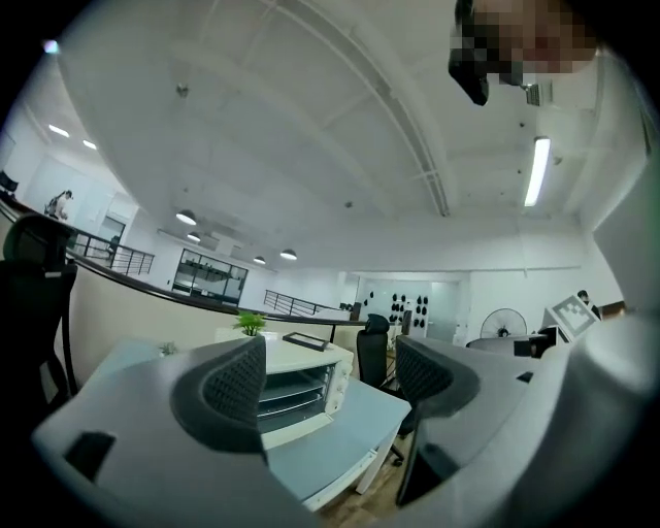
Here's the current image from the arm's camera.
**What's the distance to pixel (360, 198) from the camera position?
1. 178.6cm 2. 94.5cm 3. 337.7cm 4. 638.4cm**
3. 337.7cm

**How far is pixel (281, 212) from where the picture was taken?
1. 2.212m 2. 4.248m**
2. 4.248m

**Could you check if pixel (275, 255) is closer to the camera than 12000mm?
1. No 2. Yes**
2. Yes

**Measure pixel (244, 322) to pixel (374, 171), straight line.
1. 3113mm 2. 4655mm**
1. 3113mm

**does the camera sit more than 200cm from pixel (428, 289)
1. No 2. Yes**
2. Yes

